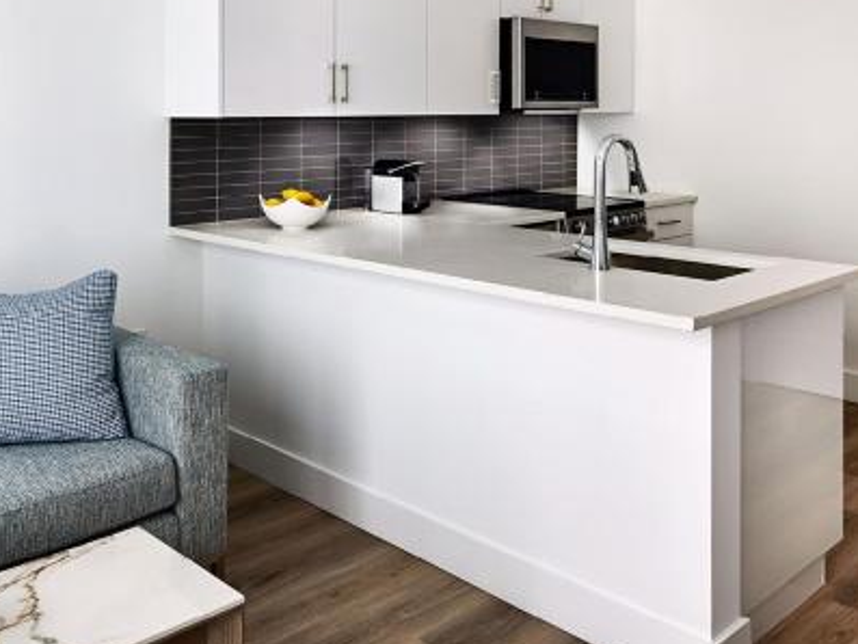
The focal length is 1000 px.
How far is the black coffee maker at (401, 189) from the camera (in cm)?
397.1
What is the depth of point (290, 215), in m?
3.527
